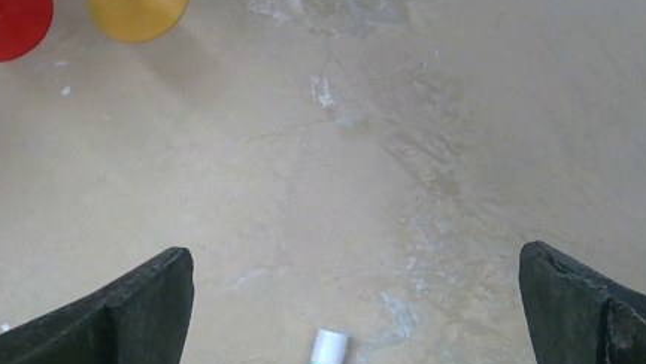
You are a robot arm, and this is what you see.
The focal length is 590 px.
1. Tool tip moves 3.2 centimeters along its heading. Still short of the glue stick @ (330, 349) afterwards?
Yes
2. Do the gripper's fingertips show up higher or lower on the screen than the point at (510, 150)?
In the picture, the gripper's fingertips appear lower than the point at (510, 150).
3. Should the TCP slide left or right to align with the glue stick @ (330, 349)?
Relative to the gripper, the glue stick @ (330, 349) is on the left.
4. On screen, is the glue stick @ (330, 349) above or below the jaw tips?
The glue stick @ (330, 349) appears below the jaw tips in the image.
